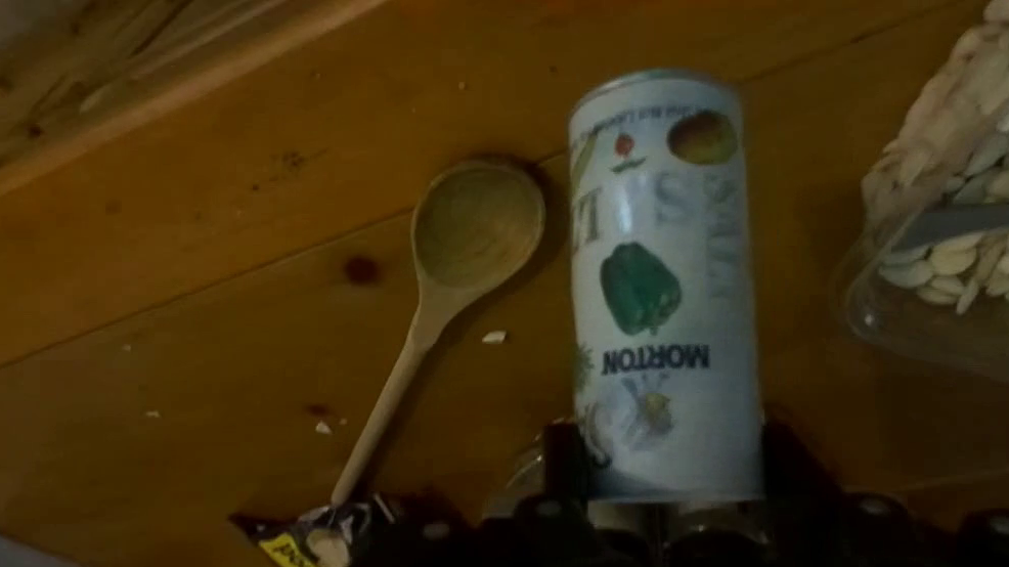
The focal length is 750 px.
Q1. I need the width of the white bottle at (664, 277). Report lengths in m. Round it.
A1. The width of the white bottle at (664, 277) is 0.04 m.

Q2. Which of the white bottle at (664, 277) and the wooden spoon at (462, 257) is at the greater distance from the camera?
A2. Of the white bottle at (664, 277) and the wooden spoon at (462, 257), the one with the larger depth is the wooden spoon.

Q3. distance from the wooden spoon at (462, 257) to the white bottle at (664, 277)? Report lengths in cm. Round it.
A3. The 3D distance between the wooden spoon at (462, 257) and the white bottle at (664, 277) comes to 20 cm.

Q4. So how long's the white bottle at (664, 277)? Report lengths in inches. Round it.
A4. Along its longest axis, the white bottle at (664, 277) measures 3 in.

